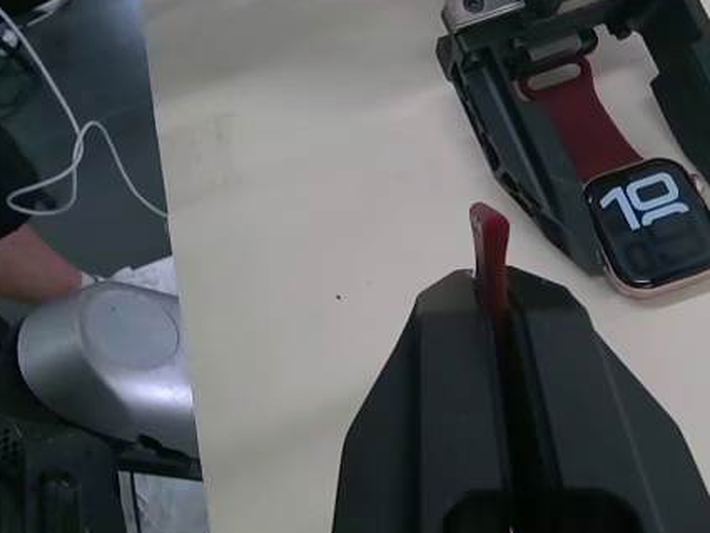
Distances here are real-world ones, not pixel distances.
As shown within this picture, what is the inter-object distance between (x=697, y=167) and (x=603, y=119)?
0.03 m

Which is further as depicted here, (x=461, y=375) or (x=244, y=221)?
(x=244, y=221)

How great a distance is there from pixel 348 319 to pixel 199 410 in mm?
51

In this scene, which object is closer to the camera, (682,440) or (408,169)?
(682,440)

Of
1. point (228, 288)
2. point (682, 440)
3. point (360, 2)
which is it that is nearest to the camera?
point (682, 440)

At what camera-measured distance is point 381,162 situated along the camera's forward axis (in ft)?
0.75

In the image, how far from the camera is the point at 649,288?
0.565 ft

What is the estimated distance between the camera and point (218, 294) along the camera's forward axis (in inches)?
8.67

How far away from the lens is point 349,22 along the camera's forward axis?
0.27 meters

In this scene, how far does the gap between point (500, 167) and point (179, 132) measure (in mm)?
140

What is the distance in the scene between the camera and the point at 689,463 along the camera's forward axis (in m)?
0.06

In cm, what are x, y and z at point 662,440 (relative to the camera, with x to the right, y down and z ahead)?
(3.1, 1.8, 6.4)

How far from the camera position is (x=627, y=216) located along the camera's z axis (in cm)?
18.1

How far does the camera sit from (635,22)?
19.5 centimetres

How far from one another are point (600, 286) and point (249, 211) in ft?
0.40

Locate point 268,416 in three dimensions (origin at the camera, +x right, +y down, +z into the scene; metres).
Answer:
(-0.024, 0.042, 0.193)

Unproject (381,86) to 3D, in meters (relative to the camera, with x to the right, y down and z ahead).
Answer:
(0.010, -0.070, 0.248)

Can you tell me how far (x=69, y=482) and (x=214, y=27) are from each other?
8.98 inches

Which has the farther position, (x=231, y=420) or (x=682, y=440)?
(x=231, y=420)

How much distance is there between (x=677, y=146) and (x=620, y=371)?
0.15 meters

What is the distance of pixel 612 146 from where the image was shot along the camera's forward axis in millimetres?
199

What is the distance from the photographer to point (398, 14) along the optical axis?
26.7cm

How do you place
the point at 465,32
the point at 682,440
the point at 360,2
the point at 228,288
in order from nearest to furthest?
1. the point at 682,440
2. the point at 465,32
3. the point at 228,288
4. the point at 360,2
